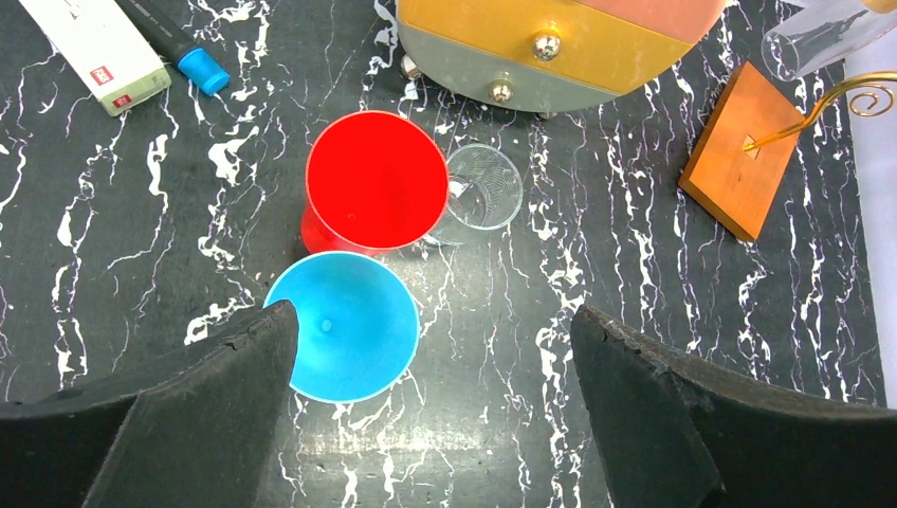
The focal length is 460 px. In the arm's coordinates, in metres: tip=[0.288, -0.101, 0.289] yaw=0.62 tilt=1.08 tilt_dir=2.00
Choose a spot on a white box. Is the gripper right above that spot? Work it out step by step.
White box: at (88, 29)
Going straight down, the gripper lands at: (345, 327)
Offset right in the picture ≈ -0.200 m
Offset up in the picture ≈ 0.223 m
Picture right, in the arm's axes = (cos(yaw), sin(yaw)) = (cos(0.62), sin(0.62)) = (0.814, 0.581)
Picture up, in the arm's axes = (-sin(yaw), cos(yaw)) = (-0.581, 0.814)
Move = offset right * picture right + offset up * picture up = -0.200 * (0.814, 0.581) + 0.223 * (-0.581, 0.814) = (-0.292, 0.065) m
Target = tip + move = (0.288, -0.101) + (-0.292, 0.065) = (-0.004, -0.036) m
Length of the move = sqrt((-0.292)^2 + 0.065^2) = 0.299 m
Lined up (within 0.02 m)? 0.299 >= 0.02, so no
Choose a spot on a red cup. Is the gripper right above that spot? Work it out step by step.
Red cup: at (374, 169)
Going straight down, the gripper lands at: (345, 327)
Offset right in the picture ≈ 0.008 m
Offset up in the picture ≈ 0.104 m
Picture right, in the arm's axes = (cos(yaw), sin(yaw)) = (cos(0.62), sin(0.62)) = (0.814, 0.581)
Picture up, in the arm's axes = (-sin(yaw), cos(yaw)) = (-0.581, 0.814)
Move = offset right * picture right + offset up * picture up = 0.008 * (0.814, 0.581) + 0.104 * (-0.581, 0.814) = (-0.054, 0.089) m
Target = tip + move = (0.288, -0.101) + (-0.054, 0.089) = (0.234, -0.012) m
Length of the move = sqrt((-0.054)^2 + 0.089^2) = 0.104 m
Lined up (within 0.02 m)? 0.104 >= 0.02, so no
